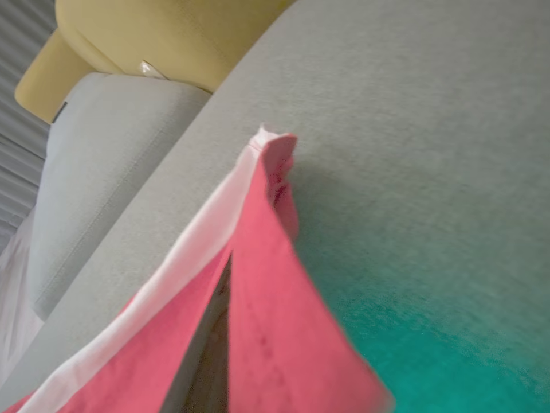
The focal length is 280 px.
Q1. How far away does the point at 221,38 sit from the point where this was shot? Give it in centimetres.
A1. 44.2

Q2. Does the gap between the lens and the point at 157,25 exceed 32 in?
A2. no

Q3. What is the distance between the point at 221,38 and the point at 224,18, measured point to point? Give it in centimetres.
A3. 2.6

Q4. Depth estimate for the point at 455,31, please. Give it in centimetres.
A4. 15.7

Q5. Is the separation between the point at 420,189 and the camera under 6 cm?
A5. no

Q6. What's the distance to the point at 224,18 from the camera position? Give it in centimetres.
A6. 42.7

